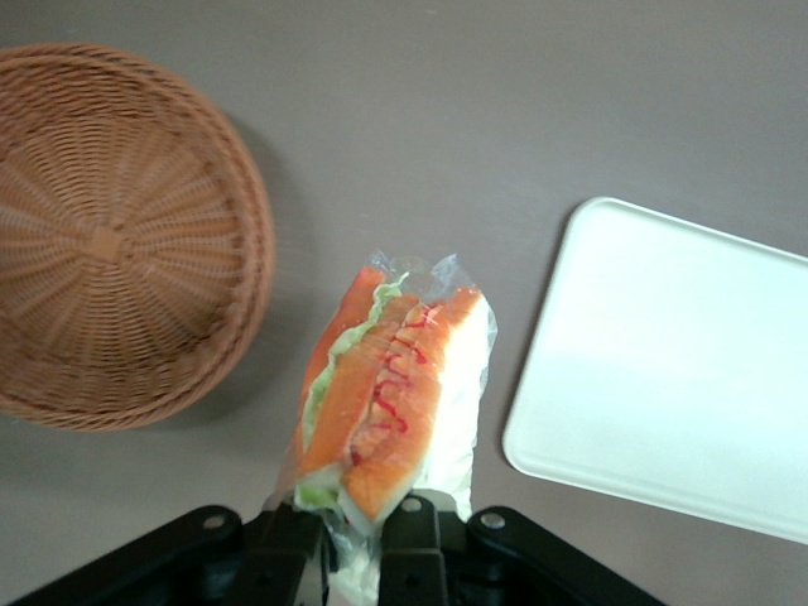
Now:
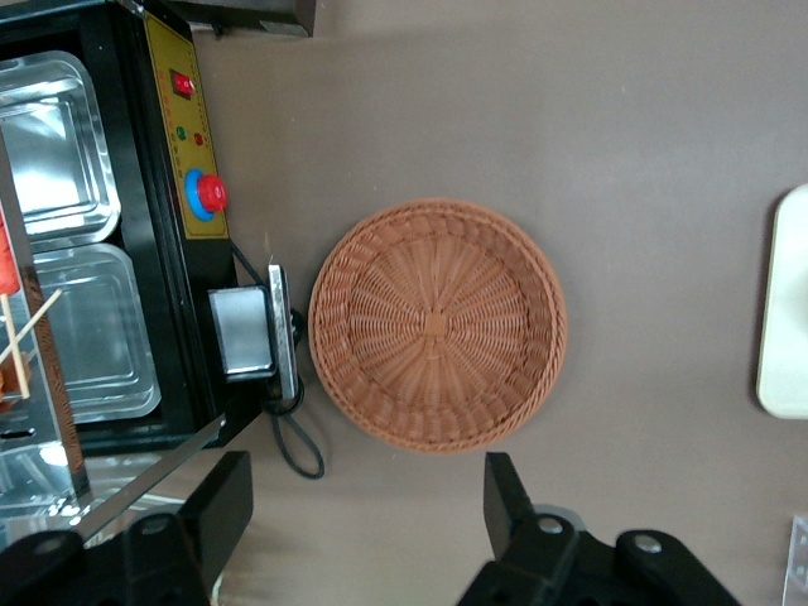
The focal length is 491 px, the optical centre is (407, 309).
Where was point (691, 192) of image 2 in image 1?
[483, 167]
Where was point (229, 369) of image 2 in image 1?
out of view
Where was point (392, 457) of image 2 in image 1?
[8, 424]
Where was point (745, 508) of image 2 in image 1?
hidden
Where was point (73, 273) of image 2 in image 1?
out of view
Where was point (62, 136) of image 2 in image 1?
out of view
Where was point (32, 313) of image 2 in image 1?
out of view
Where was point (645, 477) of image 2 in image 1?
hidden
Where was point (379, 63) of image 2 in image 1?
out of view
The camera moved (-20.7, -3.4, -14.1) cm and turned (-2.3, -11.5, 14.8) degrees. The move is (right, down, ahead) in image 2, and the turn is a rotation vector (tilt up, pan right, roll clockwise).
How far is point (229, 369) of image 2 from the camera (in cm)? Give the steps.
Same point in image 1: out of view, so can't triangulate
Estimated depth ~ 58.0 cm
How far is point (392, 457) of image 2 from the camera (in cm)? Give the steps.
Same point in image 1: (8, 424)
Lens distortion: small
Without the rotation = (8, 424) rotated by (2.3, 11.5, -14.8) degrees = (186, 465)
Disparity in x = 186 - 392 = -206 px
Pixels from centre = 186 - 407 = -221 px
Depth = (focal length * move right - pixels from centre * move ahead) / disparity = (491 * (-20.7) - (-221) * (-14.1)) / (-206) = (-10163.7 - 3116.1) / (-206) = -13279.8 / (-206) = 64.5 cm
